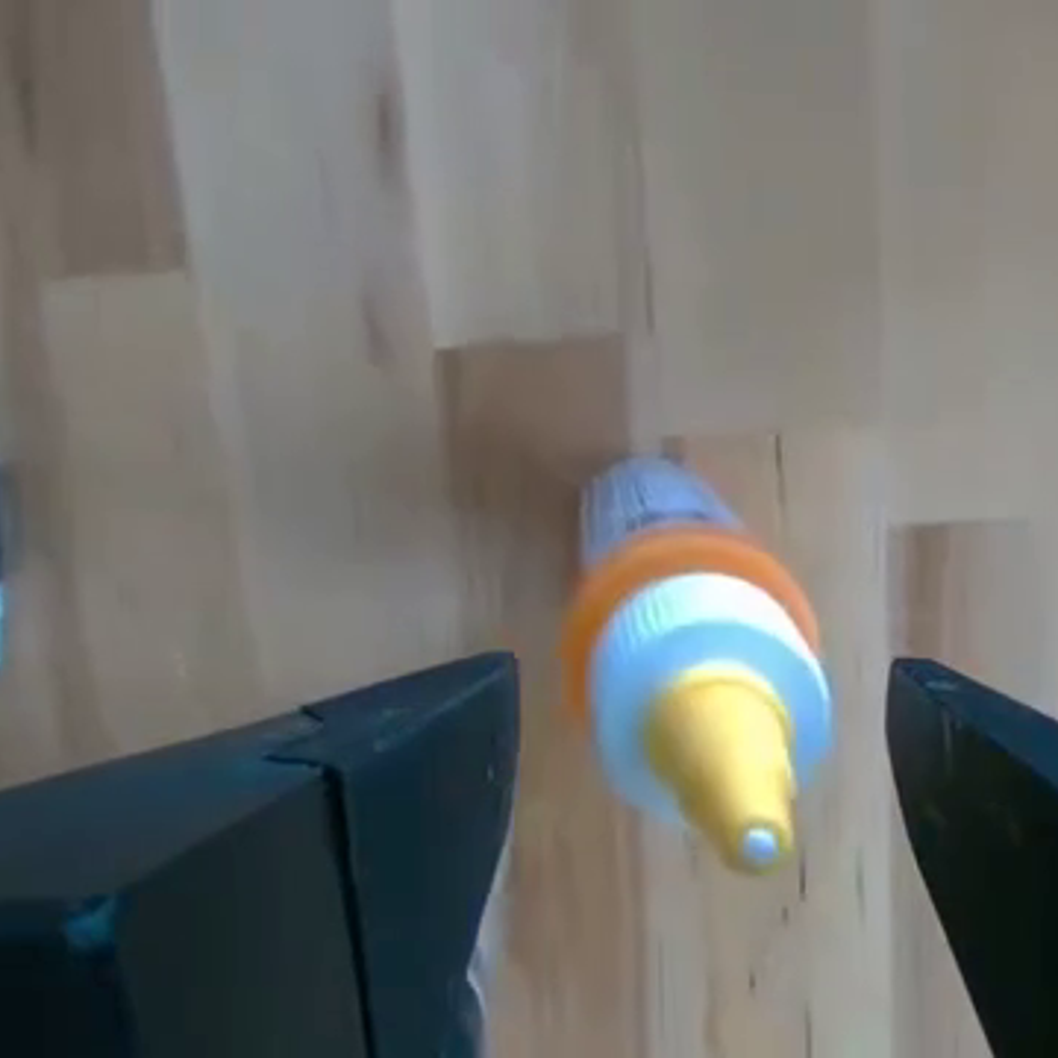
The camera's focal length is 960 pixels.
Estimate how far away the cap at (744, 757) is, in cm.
10.2
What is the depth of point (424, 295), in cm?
18.7
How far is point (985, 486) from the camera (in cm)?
20.2
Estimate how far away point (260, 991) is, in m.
0.050
